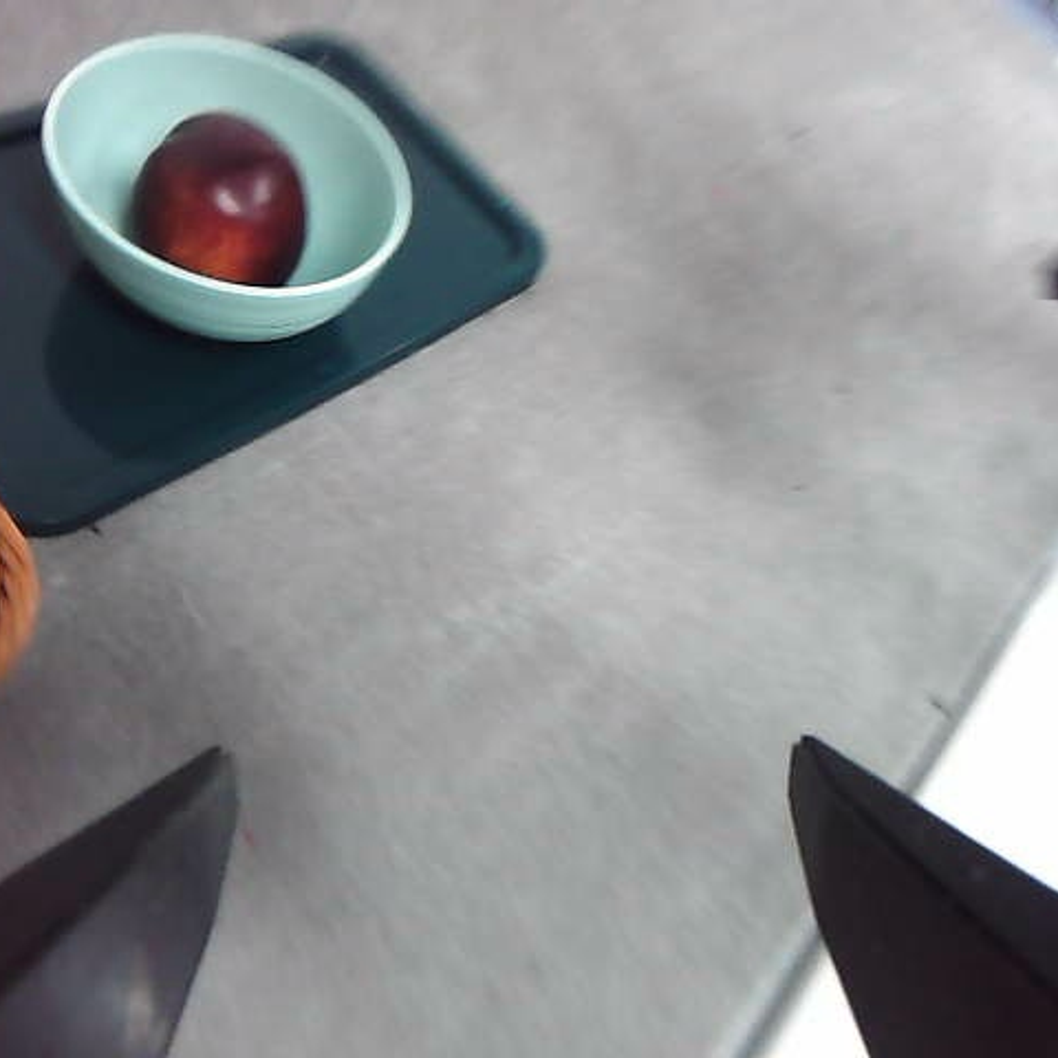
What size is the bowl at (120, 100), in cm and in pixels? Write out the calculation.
Actual span ≈ 12.3 cm
Edge pixels: (73, 71), (364, 289)
Span in pixels = √((364 − 73)² + (289 − 71)²) = 364 px
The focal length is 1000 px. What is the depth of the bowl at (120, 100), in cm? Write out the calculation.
Distance from the camera = focal length × actual span ÷ span in pixels = 1000 × 12.3 ÷ 364 = 33.8 cm
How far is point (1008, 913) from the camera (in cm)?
8.1
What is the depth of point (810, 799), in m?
0.114
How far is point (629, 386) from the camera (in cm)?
44.3
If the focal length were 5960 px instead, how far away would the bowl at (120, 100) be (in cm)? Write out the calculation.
Distance from the camera = focal length × actual span ÷ span in pixels = 5960 × 12.3 ÷ 364 = 201.4 cm
